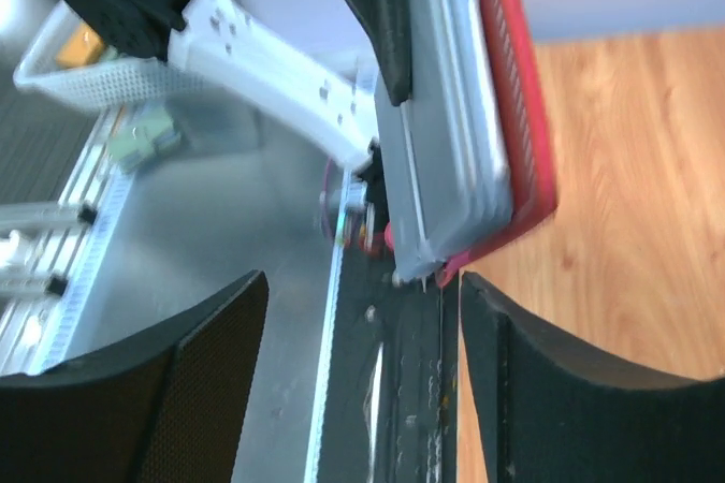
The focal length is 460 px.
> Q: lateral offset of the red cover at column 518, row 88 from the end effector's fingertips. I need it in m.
right by 0.030 m
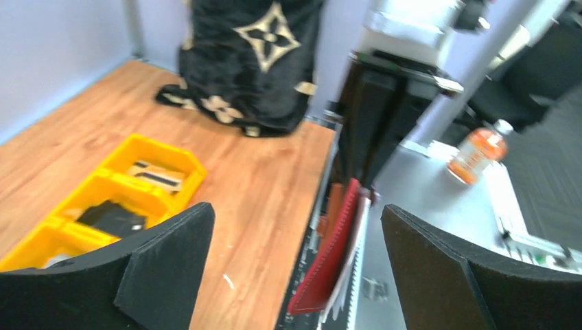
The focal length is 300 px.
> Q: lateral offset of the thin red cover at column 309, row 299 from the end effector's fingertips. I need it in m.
right by 0.010 m
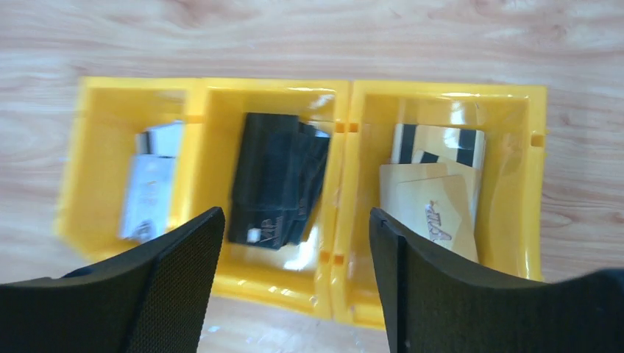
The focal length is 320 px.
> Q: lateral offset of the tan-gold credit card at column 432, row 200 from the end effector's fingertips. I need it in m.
right by 0.107 m
